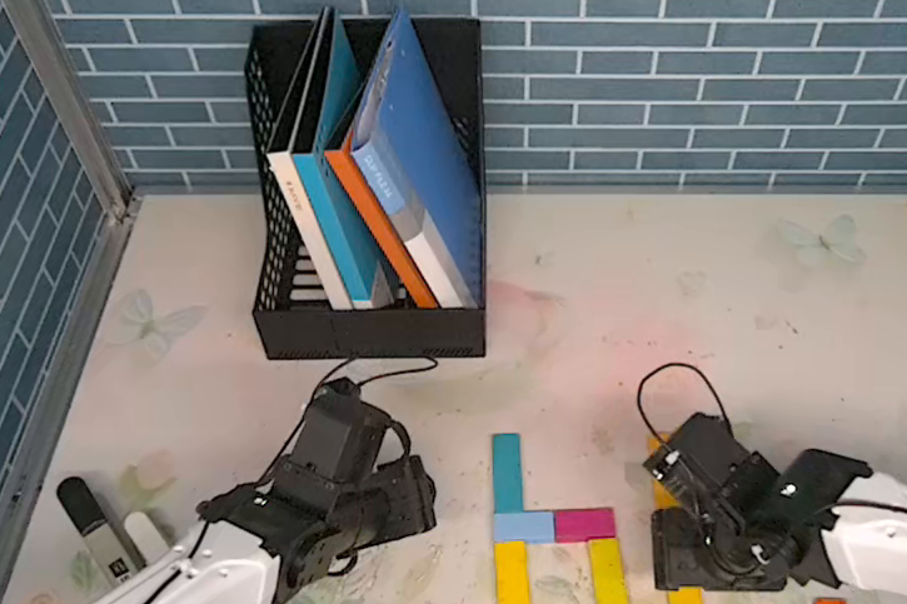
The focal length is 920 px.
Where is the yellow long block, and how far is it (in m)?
(513, 574), 0.898 m
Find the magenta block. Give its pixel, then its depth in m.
(568, 525), 0.919 m
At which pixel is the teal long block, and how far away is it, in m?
(508, 465), 0.981 m
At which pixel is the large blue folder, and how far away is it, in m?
(422, 175), 1.061 m
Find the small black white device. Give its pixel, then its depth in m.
(74, 498), 0.894 m
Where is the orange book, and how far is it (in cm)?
(379, 223), 91.5 cm
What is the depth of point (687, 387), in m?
1.05
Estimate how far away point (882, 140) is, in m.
1.22
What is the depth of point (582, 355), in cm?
107.0
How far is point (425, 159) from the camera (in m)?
1.07
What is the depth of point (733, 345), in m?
1.09
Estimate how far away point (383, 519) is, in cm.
78.1
